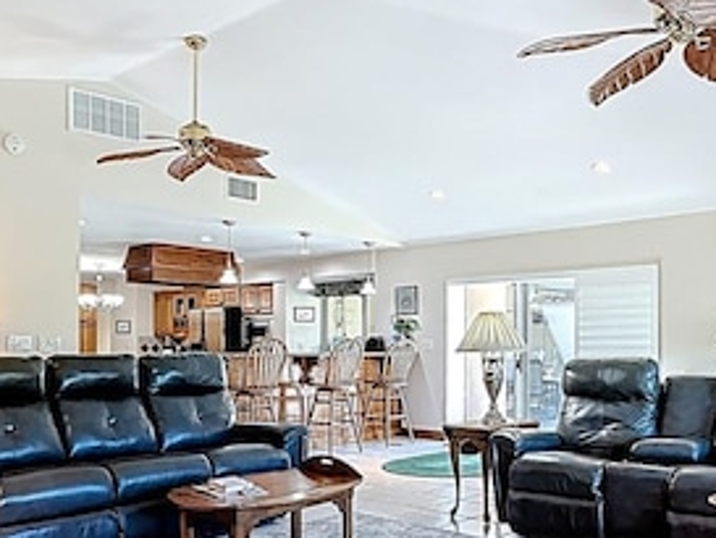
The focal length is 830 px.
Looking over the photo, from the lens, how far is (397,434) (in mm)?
10066

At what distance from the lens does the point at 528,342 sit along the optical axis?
9.26 metres

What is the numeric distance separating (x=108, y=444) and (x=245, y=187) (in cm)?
392

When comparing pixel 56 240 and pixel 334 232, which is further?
pixel 334 232

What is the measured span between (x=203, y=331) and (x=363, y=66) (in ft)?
25.5

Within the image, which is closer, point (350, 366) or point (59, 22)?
point (59, 22)

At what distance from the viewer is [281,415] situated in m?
9.14

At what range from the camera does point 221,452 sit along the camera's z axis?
509 centimetres

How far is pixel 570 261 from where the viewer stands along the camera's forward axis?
28.0 ft

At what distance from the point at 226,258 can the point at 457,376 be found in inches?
139

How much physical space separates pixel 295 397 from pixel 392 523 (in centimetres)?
435

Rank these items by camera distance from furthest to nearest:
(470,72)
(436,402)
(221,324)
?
(221,324) > (436,402) > (470,72)

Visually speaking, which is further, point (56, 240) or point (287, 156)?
point (287, 156)

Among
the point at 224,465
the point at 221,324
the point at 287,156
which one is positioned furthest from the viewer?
the point at 221,324

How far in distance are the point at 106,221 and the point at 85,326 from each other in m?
6.74

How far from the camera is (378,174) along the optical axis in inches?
319

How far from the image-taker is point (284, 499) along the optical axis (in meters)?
3.99

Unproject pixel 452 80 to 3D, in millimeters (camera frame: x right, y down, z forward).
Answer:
(681, -1294, 6086)

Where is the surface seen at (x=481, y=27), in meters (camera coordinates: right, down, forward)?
(0.77, -1.45, 5.34)

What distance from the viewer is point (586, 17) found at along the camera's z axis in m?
4.78

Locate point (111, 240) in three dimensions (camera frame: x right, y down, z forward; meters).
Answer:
(-2.79, -0.27, 9.88)

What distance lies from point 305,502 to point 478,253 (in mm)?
5751

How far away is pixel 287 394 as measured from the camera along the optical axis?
9368 mm
